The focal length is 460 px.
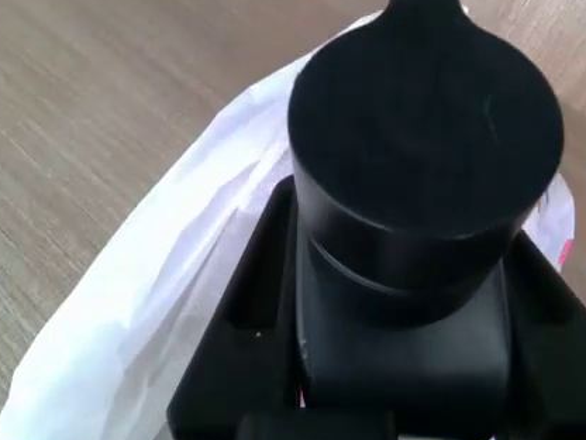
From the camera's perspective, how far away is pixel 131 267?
0.758 feet

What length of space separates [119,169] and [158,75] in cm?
7.9

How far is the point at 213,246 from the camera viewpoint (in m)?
0.260

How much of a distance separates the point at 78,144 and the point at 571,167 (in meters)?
0.340

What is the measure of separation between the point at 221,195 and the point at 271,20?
17.5 cm

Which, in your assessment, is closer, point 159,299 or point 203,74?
point 159,299

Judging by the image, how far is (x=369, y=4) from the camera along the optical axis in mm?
367

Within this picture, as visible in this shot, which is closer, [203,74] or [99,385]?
[99,385]

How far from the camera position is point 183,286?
9.82 inches

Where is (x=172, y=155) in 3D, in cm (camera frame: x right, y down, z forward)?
(-7.7, -4.2, 30.6)

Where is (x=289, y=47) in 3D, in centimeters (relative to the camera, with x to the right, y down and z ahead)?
(-0.2, -13.1, 34.6)

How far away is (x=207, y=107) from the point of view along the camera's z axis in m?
0.322

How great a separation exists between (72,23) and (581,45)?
36.3 cm

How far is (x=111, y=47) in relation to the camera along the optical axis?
344mm

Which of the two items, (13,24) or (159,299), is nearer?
(159,299)

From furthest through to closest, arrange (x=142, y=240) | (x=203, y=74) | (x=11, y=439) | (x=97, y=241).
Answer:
(x=203, y=74), (x=97, y=241), (x=142, y=240), (x=11, y=439)

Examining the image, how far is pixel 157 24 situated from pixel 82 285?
0.720 ft

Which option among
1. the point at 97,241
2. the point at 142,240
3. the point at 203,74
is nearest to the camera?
the point at 142,240

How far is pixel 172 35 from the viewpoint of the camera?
13.73 inches

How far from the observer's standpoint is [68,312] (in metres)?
0.218

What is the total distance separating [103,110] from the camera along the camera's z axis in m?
0.321

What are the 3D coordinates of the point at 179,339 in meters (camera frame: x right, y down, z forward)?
(-0.060, 0.063, 0.252)

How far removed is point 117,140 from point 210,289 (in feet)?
0.410
